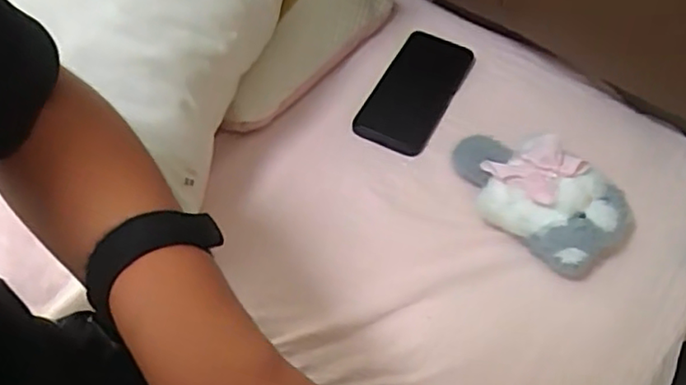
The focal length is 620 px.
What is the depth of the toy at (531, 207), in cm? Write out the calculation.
Edges: (463, 138), (618, 250)
Physical span across the view ≈ 18.2 cm
Span in the image = √((618 - 463)² + (250 - 138)²) = 191 px
Depth = focal length × physical span / span in the image = 620 × 18.2 / 191 = 59.1 cm
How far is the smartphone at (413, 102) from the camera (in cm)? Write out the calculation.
Edges: (444, 40), (381, 146)
Physical span across the view ≈ 13.7 cm
Span in the image = √((444 - 381)² + (146 - 40)²) = 123 px
Depth = focal length × physical span / span in the image = 620 × 13.7 / 123 = 69.1 cm
